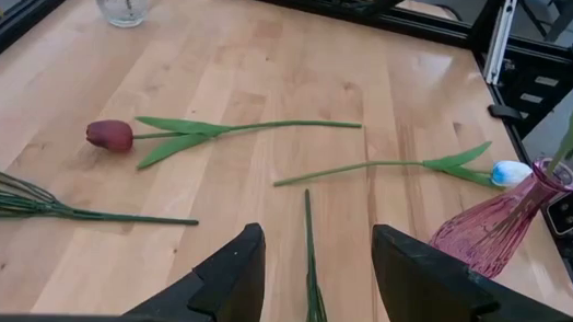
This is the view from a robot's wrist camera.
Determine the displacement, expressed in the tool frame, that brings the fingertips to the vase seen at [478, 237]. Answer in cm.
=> Right by 16.5 centimetres, then down by 9.9 centimetres, then forward by 19.1 centimetres.
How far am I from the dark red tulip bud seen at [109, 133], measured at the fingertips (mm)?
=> 330 millimetres.
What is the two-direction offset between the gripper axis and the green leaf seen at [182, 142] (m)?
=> Left by 0.131 metres, then down by 0.037 metres.
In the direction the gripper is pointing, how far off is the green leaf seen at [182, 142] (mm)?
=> 303 millimetres.
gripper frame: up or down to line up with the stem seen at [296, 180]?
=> Down.
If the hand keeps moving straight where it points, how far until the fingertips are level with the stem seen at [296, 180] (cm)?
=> 28.5 centimetres.
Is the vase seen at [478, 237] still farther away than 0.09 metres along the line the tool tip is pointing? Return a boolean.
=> True
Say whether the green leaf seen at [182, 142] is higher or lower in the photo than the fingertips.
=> Higher.
